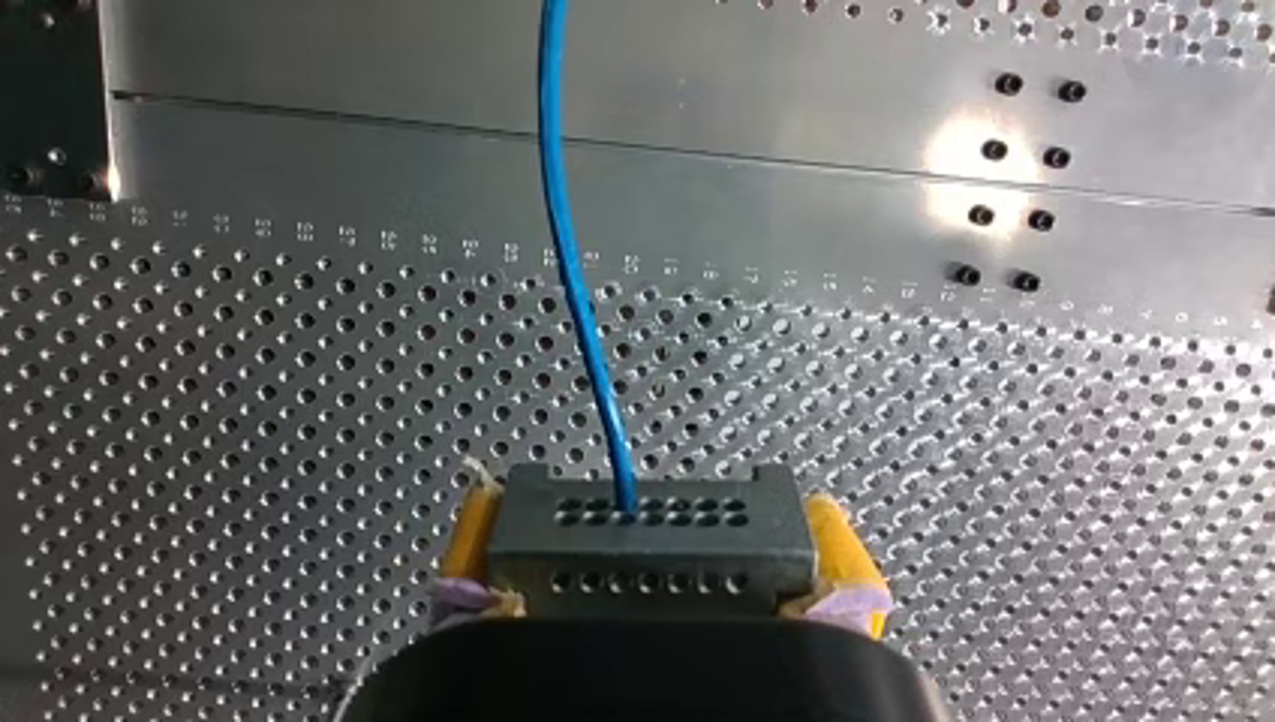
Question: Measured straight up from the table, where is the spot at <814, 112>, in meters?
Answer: 0.00 metres

